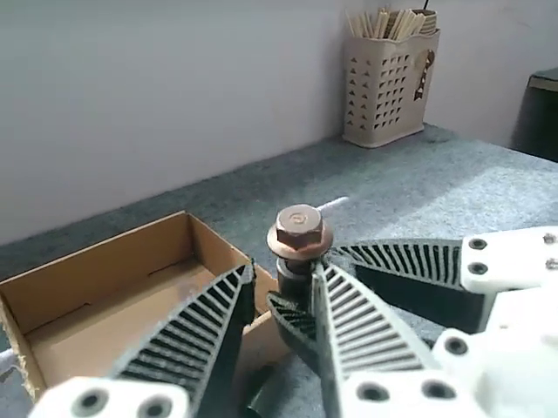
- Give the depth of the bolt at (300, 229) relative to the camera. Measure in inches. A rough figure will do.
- Approximately 5 inches.
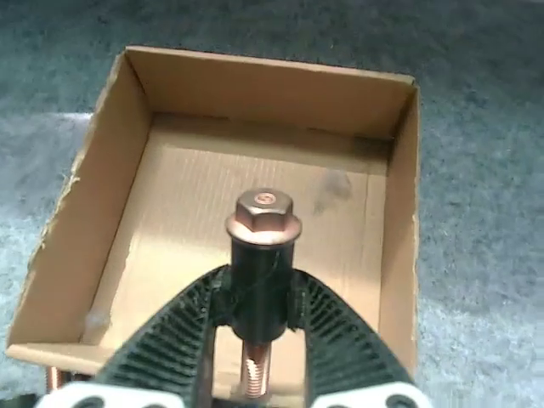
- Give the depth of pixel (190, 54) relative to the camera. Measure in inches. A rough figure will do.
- Approximately 8 inches.
